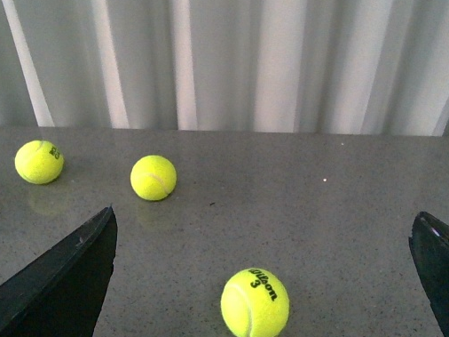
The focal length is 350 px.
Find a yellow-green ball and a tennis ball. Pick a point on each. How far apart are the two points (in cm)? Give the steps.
Yellow-green ball: pixel (38, 162), depth ≈ 53.7 cm
Tennis ball: pixel (256, 304), depth ≈ 32.4 cm
Offset in the image plane ≈ 33.7 cm
Depth offset = 53.7 − 32.4 = 21.3 cm
Straight-line distance = √(offset in the image plane² + depth offset²) = √(33.7² + 21.3²) = 39.9 cm
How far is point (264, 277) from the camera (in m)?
0.348
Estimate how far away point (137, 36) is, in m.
0.655
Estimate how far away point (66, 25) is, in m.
0.660
